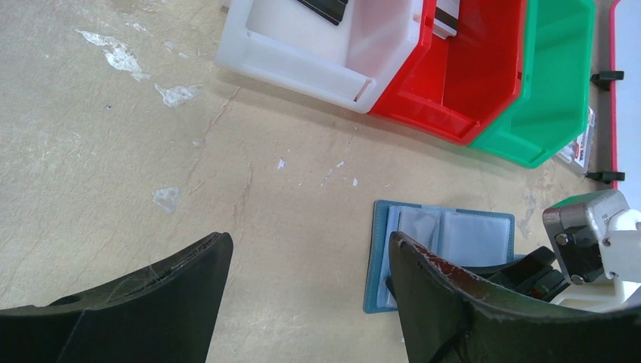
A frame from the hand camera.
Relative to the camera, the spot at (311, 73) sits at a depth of 22.3 cm.
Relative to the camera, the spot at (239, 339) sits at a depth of 23.9 cm.
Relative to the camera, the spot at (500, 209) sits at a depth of 39.3 cm.
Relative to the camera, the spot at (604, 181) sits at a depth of 49.3 cm.
